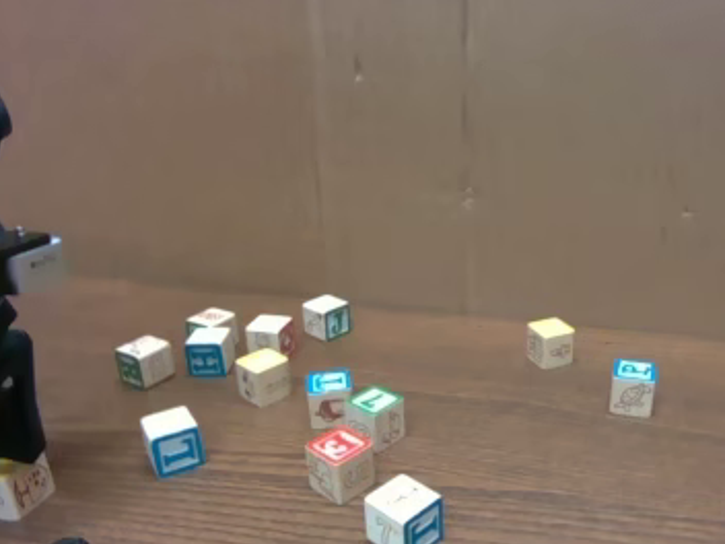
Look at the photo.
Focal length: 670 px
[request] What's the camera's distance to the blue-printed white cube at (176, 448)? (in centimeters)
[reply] Around 42.2cm.
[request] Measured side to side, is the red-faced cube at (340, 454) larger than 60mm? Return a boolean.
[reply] false
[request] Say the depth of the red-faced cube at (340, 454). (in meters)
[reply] The depth is 0.395m.
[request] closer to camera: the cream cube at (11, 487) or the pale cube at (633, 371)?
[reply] That's the cream cube.
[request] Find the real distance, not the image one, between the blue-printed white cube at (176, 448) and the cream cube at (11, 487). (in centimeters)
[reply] It comes to 9.0cm.
